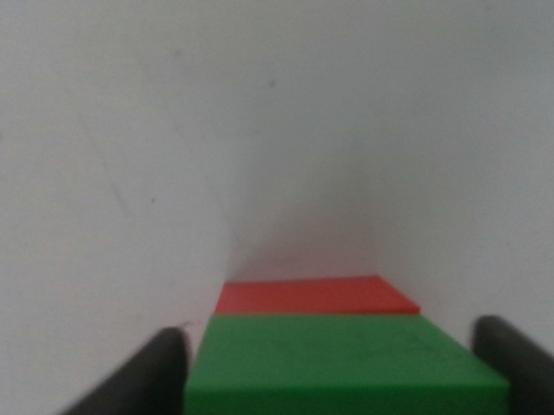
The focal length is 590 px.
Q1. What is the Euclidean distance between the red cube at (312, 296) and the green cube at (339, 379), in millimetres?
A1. Approx. 71 mm

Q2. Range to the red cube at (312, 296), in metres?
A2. Approx. 0.167 m

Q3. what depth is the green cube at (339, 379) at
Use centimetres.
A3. Approx. 9.5 cm

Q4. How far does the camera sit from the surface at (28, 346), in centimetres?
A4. Approx. 18.6 cm

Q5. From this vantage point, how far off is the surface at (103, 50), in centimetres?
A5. Approx. 18.2 cm

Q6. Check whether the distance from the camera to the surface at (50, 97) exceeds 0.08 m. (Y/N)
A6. Y

